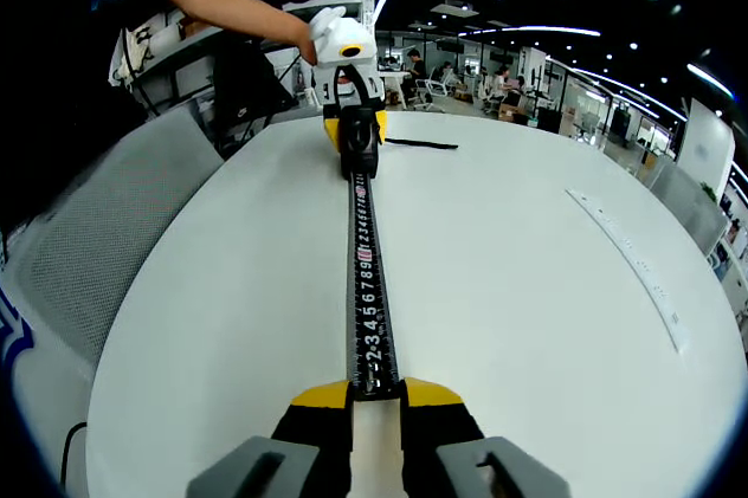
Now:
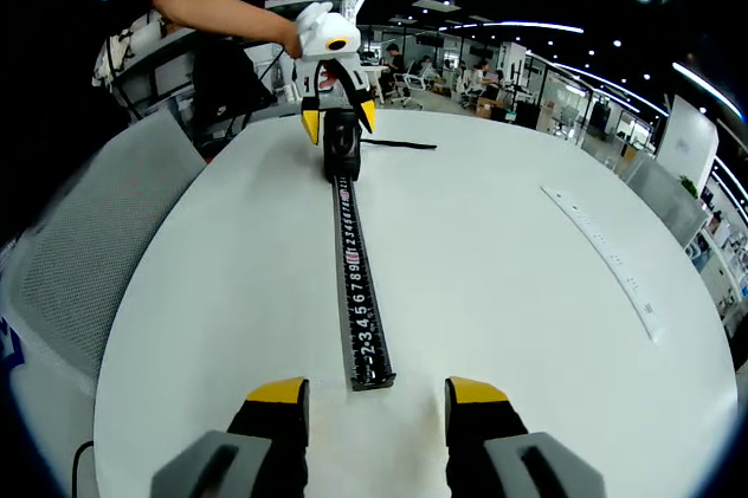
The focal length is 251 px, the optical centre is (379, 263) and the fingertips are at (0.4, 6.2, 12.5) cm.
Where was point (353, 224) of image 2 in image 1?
[367, 220]
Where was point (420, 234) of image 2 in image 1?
[439, 234]
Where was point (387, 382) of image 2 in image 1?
[393, 393]
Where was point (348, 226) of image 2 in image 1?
[362, 222]
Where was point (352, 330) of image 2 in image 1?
[357, 332]
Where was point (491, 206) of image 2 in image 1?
[515, 207]
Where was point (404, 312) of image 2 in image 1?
[418, 316]
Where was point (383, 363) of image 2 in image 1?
[390, 371]
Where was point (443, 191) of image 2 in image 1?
[464, 190]
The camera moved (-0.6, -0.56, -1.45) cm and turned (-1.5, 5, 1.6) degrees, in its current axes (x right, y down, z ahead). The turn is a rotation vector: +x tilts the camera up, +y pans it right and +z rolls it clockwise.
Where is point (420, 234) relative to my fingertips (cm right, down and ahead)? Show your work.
In image 1: (439, 234)
Lens distortion: small
Corrected for the turn = (439, 234) rotated by (1.5, -5, -1.6) degrees = (416, 227)
Parallax in y = 227 - 234 = -7 px, too small to triangulate
Estimated depth ≈ 24.1 cm
Right of the camera = (x - centre x) * depth / focal length = (420 - 379) * 24.1 / 251 = 3.9 cm
Down from the camera = (y - centre y) * depth / focal length = (234 - 263) * 24.1 / 251 = -2.8 cm
Offset = (right, down, depth) - fingertips = (3.9, -2.8, 24.1) - (0.4, 6.2, 12.5) = (3.5, -9.0, 11.6) cm
If I closed now, would that point be between the fingertips? no
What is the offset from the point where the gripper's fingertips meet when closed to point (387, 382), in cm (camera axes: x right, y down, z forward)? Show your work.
In image 1: (393, 393)
Lens distortion: too large to triangulate
Estimated depth ≈ 13.4 cm
Right of the camera ≈ 0.5 cm
Down from the camera ≈ 6.9 cm
Offset = (right, down, depth) - fingertips = (0.5, 6.9, 13.4) - (0.4, 6.2, 12.5) = (0.1, 0.7, 0.9) cm
If I closed now, would that point be between the fingertips? maybe
